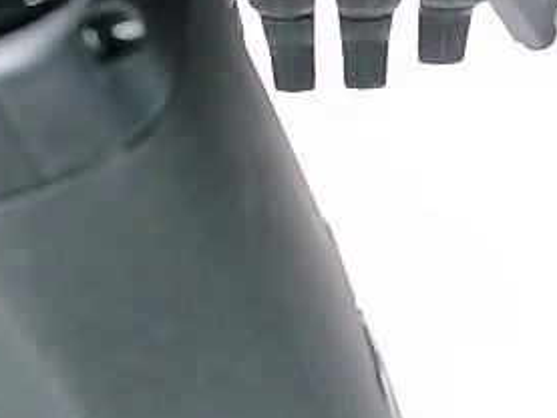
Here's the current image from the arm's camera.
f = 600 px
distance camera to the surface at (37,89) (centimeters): 4.9
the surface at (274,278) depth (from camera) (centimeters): 6.8
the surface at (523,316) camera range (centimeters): 52.7
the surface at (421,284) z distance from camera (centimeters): 58.0
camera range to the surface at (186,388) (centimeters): 6.9
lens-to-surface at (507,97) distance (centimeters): 56.3
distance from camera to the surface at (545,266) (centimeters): 52.2
